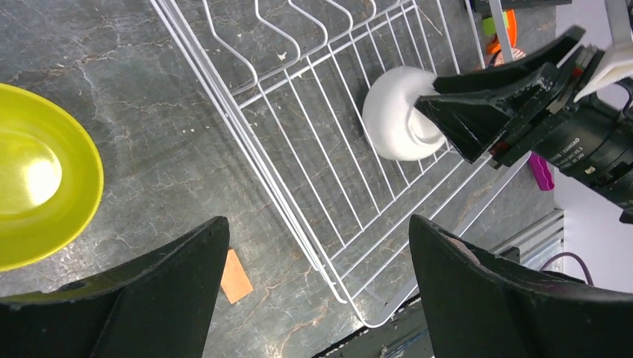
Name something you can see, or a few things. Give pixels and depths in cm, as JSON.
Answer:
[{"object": "yellow bowl", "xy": [37, 194], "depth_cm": 23.2}]

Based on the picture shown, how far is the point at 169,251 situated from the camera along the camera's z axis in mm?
98

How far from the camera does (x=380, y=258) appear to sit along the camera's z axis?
1.425 feet

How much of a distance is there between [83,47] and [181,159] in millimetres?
109

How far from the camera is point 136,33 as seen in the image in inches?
10.23

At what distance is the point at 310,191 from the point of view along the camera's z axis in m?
0.364

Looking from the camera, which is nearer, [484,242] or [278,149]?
[278,149]

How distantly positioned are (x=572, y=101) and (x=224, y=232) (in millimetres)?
235

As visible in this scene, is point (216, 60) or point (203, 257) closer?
point (203, 257)

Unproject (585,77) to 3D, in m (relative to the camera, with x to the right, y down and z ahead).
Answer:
(0.177, -0.069, 0.214)

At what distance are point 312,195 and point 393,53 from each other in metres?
0.209

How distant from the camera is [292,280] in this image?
366mm

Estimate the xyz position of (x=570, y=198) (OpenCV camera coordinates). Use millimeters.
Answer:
(555, 42, 711)

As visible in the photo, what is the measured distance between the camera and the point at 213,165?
0.304 metres

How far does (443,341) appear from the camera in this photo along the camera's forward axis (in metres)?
0.107

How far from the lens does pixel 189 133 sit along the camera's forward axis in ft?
0.952

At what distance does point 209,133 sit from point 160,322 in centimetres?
23.7

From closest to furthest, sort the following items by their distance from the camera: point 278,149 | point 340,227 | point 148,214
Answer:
point 148,214, point 278,149, point 340,227
